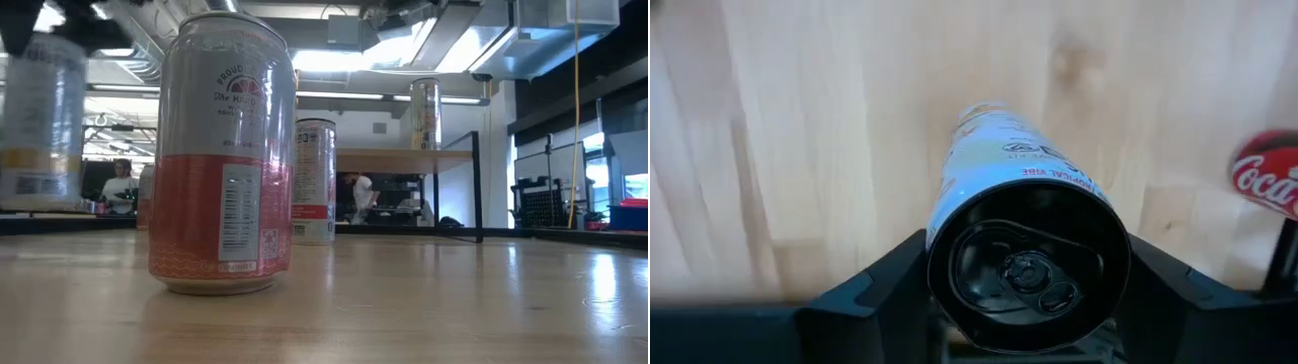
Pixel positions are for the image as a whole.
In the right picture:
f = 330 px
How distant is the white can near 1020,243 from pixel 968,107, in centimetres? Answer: 19.4cm
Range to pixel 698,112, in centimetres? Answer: 25.0cm
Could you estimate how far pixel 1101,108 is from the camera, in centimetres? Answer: 26.7cm
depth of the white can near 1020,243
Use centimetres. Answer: 8.3cm
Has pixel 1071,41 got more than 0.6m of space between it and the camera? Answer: No
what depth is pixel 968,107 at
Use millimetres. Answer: 260mm
